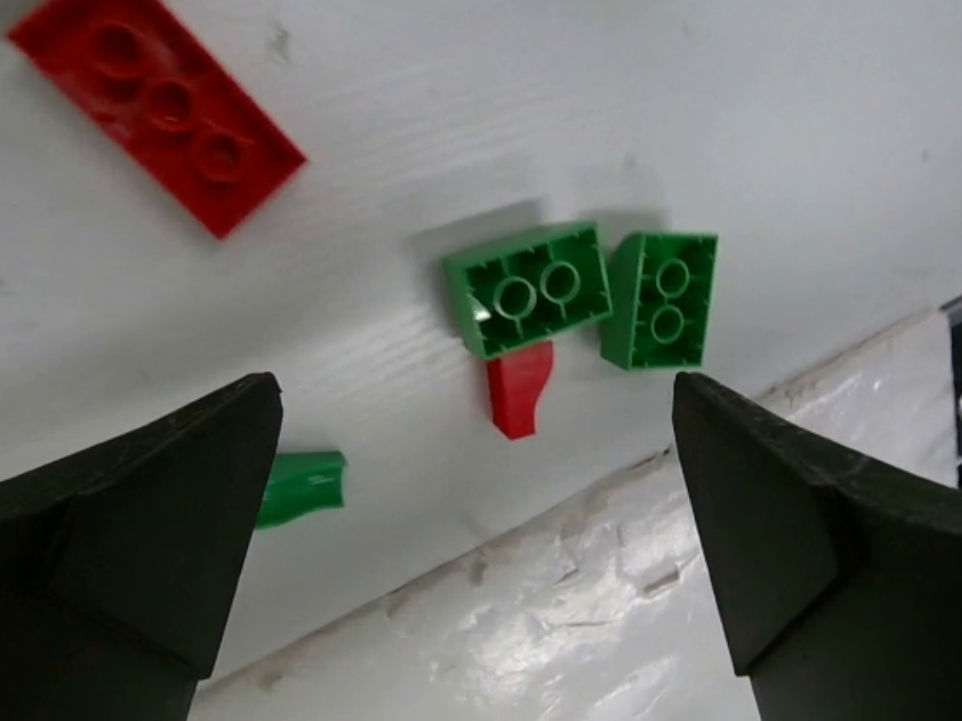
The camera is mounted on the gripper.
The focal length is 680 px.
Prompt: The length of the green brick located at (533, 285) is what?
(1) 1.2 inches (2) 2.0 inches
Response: 2

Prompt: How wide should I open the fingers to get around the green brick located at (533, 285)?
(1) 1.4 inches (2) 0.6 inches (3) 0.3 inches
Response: 1

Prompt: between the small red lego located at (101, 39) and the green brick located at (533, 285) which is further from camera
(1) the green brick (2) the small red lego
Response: 1

